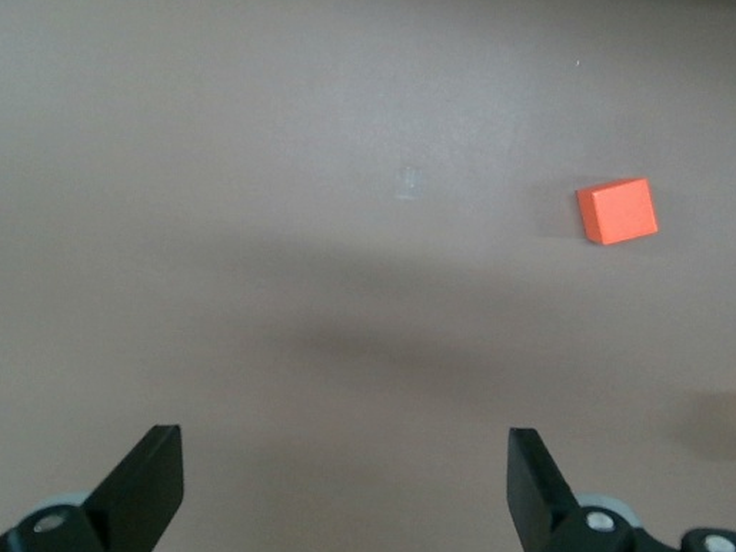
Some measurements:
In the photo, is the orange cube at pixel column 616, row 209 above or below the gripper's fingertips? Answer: In the photo, the orange cube at pixel column 616, row 209 is above the gripper's fingertips.
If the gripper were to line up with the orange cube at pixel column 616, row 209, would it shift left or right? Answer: Right, judging by the image.
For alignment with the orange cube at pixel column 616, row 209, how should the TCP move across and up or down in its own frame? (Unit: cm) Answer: It's 21.7 centimeters to the right and 5.2 centimeters up.
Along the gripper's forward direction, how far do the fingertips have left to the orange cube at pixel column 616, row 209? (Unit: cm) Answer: The orange cube at pixel column 616, row 209 is 32.9 centimeters ahead.
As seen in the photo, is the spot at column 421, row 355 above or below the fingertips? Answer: The spot at column 421, row 355 appears above the fingertips in the photo.
